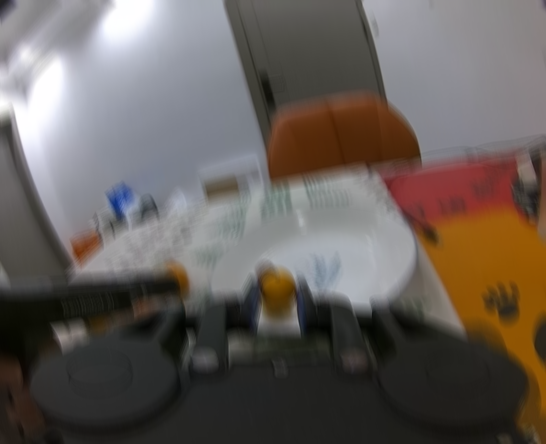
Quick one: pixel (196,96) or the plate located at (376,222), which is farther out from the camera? Pixel (196,96)
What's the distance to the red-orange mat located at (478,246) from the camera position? 9.1 in
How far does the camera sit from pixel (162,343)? 2.4 in
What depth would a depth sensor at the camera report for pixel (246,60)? 56.2 in
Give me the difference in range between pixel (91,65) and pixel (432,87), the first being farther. 19.0 in
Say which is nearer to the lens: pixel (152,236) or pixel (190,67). Pixel (152,236)
